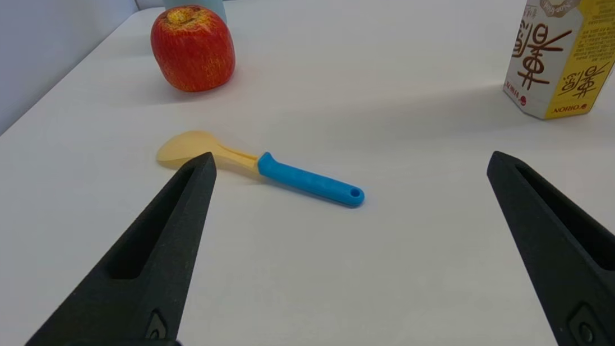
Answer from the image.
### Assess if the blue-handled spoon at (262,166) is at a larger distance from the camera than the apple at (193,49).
no

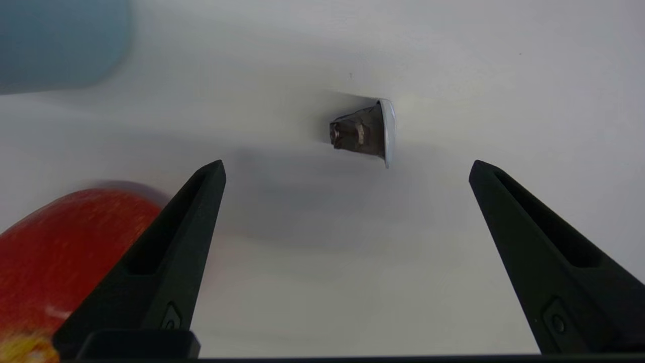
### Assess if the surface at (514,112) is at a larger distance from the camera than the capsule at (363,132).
yes

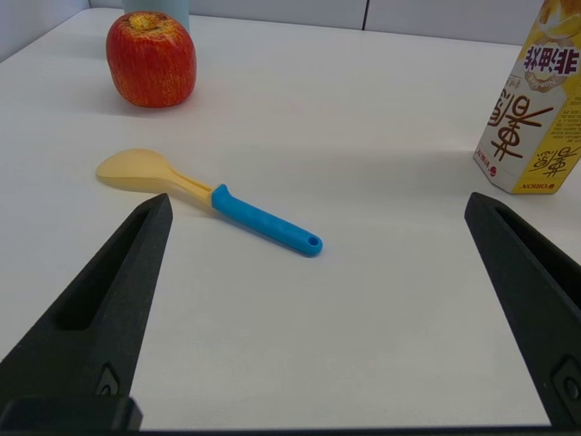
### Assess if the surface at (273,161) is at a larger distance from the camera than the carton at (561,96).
yes

